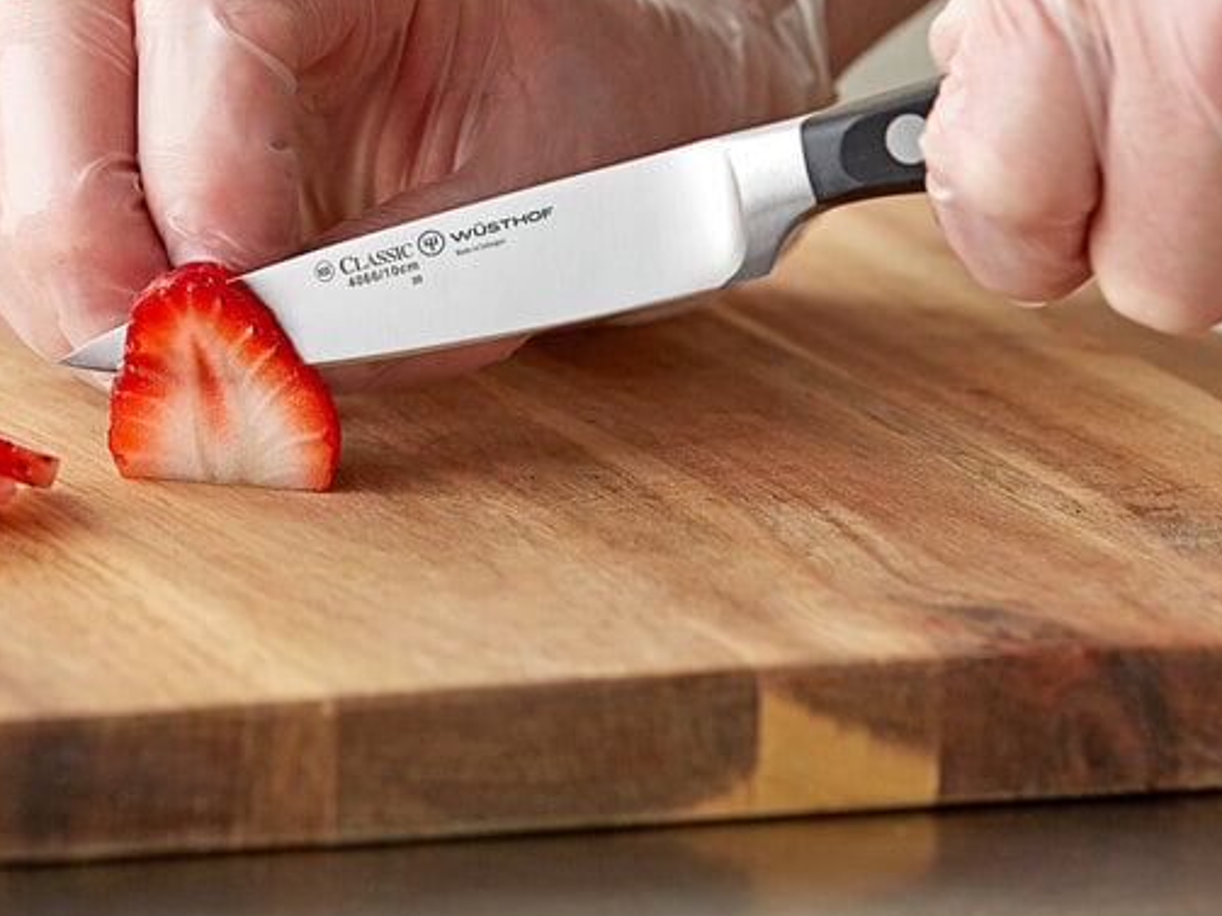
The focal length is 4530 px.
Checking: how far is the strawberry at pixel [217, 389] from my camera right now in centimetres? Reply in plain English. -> 63.5 cm, roughly.
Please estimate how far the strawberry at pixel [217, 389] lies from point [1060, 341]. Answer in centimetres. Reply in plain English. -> It comes to 15.4 cm.
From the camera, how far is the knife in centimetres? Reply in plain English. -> About 64.0 cm from the camera.
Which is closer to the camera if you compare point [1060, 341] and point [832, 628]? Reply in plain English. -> Point [832, 628], by the look of it.
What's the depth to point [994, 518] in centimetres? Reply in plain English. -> 63.3 cm from the camera.
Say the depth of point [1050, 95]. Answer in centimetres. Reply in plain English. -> Looks like 60.1 cm.
